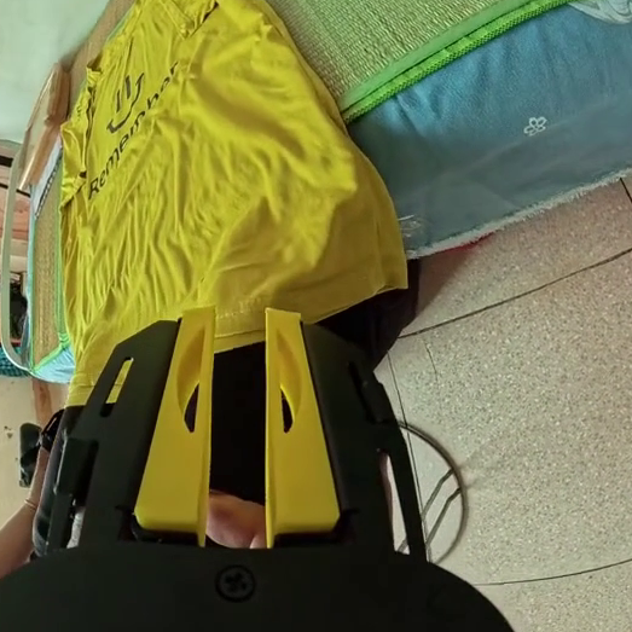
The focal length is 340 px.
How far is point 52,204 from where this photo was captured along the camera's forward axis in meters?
0.688

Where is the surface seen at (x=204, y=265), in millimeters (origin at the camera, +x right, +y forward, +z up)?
(-103, 302, 49)

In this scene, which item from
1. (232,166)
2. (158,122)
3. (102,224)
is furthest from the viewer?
(102,224)

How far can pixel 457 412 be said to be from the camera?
666 mm

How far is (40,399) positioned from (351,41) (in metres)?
3.233

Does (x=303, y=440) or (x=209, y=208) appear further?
(x=209, y=208)

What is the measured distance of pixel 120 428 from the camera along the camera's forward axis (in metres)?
0.066

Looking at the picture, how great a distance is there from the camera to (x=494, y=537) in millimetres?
587

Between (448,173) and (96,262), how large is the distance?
1.554ft

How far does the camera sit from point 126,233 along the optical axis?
0.394m

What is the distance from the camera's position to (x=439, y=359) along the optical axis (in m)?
0.695

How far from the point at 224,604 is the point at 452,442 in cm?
73.0

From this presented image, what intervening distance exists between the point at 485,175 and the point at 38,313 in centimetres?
99.2

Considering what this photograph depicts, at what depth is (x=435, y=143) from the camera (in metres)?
0.232

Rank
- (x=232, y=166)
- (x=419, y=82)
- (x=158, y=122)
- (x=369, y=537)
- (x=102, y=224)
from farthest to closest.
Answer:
(x=102, y=224) > (x=158, y=122) > (x=232, y=166) > (x=419, y=82) > (x=369, y=537)

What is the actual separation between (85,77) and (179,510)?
1041 millimetres

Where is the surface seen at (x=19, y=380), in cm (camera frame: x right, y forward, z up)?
(-248.7, 209.9, -55.6)

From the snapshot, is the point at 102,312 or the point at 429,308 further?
the point at 429,308

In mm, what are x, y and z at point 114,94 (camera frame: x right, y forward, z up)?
(-365, 496, 442)

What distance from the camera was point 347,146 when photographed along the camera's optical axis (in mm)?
223

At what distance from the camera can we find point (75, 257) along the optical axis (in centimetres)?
52.8

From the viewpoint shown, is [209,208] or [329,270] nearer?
[329,270]

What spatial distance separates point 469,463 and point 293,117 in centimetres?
69.2
